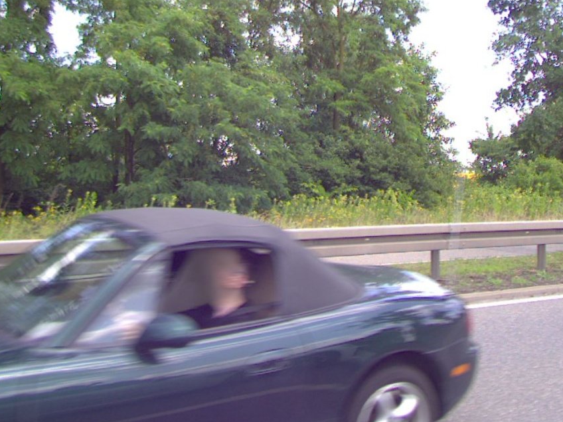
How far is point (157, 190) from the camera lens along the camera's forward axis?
1568 centimetres

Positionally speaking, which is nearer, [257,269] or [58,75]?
[257,269]

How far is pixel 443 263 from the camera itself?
11.2ft

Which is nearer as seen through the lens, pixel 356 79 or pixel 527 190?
pixel 527 190

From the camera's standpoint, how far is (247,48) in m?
20.4

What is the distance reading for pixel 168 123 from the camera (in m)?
16.1

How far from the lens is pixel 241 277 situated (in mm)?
4187

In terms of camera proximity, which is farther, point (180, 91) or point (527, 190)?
point (527, 190)

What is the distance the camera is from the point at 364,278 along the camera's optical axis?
4.07m

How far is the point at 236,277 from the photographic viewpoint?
4179 millimetres

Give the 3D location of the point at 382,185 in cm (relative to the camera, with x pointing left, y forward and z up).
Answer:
(-350, 2274, 87)

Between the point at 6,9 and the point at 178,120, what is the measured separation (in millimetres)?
6282

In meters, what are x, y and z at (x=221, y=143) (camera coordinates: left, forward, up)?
(1.69, 18.07, 1.80)

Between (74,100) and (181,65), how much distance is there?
3.16 m

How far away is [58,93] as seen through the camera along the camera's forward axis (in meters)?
17.2

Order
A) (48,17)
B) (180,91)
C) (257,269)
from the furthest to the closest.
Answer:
(48,17) > (180,91) > (257,269)

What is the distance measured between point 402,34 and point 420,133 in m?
4.44

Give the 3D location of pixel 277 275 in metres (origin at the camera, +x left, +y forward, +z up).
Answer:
(0.03, 4.47, -0.42)

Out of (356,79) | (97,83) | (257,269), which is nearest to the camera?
(257,269)

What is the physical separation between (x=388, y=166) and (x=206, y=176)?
8195 mm

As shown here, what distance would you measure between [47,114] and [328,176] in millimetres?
9806

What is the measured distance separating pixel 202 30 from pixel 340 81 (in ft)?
19.3

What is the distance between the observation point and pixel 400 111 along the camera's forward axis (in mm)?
26436
